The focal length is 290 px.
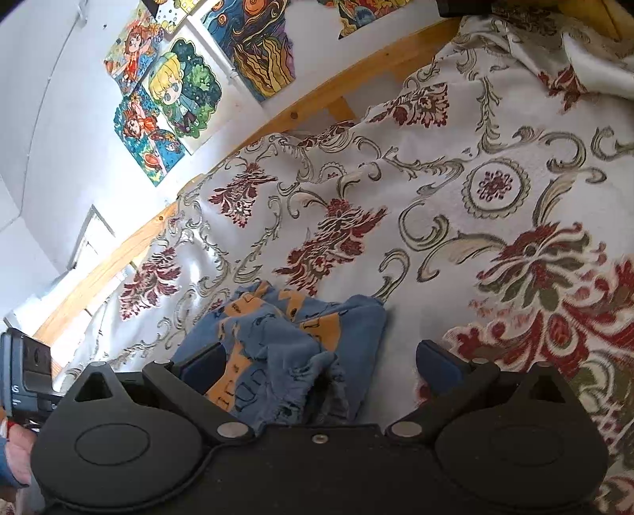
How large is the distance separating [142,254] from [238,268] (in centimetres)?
41.4

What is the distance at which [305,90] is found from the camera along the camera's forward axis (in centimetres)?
69.1

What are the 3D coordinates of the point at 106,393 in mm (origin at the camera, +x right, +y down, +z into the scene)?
(-61, 34, 63)

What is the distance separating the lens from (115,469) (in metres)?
0.035

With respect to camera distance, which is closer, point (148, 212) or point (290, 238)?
point (290, 238)

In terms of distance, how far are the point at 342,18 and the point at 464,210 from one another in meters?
0.683

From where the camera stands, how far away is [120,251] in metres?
0.645

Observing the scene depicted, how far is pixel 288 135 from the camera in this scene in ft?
2.247

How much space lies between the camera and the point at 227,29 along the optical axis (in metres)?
0.608

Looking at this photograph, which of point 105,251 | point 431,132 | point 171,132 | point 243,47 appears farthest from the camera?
point 105,251

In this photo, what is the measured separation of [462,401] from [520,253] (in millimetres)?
118

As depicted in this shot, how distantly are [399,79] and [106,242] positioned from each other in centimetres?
158.5

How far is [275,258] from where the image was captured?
0.435m

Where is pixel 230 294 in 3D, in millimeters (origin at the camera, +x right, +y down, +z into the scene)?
(-131, 30, 416)

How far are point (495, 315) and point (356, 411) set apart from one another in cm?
8.5

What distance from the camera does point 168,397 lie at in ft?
0.207

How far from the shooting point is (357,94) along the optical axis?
621 mm

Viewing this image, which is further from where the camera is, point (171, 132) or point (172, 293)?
point (171, 132)

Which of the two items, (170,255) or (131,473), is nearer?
(131,473)

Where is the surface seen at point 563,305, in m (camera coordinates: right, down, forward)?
(0.110, 0.014, 0.101)

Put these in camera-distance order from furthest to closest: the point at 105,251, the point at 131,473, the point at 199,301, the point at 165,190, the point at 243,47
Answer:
1. the point at 105,251
2. the point at 165,190
3. the point at 243,47
4. the point at 199,301
5. the point at 131,473

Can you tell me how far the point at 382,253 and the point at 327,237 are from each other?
139mm

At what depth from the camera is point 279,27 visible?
590mm
